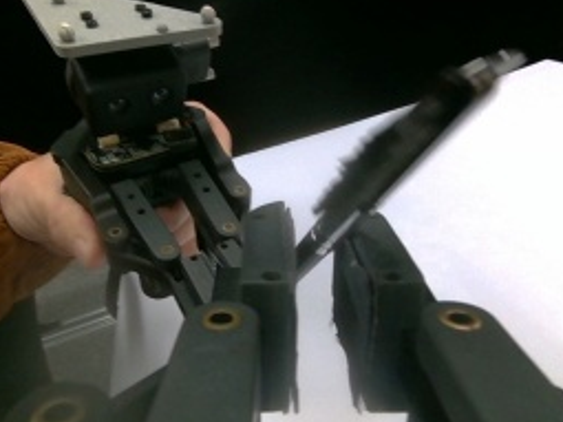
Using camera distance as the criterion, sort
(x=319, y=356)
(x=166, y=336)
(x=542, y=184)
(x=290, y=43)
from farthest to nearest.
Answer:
(x=290, y=43)
(x=542, y=184)
(x=166, y=336)
(x=319, y=356)

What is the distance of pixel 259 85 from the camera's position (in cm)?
77.7

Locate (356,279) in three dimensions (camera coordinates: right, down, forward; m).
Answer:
(0.013, 0.012, 0.083)

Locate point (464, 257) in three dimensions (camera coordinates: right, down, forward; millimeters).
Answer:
(123, 31, 324)

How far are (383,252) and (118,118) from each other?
158mm

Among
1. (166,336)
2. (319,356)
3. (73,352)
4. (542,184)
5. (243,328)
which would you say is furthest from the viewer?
(73,352)

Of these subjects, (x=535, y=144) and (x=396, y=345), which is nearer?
(x=396, y=345)

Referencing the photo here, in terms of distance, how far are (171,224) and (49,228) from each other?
60 millimetres

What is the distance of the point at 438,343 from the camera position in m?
0.064

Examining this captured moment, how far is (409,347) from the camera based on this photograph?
76 mm

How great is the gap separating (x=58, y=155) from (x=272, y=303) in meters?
0.173

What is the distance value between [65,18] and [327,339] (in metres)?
0.219

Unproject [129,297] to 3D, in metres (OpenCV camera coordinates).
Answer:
(-0.119, 0.067, 0.372)

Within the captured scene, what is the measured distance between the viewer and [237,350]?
6.2 centimetres

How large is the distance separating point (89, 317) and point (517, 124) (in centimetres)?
132.6

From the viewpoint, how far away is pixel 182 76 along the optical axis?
206mm

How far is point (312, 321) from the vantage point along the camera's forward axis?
30.8 cm

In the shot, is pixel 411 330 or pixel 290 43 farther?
pixel 290 43

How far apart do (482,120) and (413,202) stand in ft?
0.487

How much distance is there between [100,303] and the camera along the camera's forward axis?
1.470 metres

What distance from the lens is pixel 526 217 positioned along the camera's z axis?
13.45 inches

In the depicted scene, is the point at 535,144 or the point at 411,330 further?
the point at 535,144

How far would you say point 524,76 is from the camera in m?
0.531
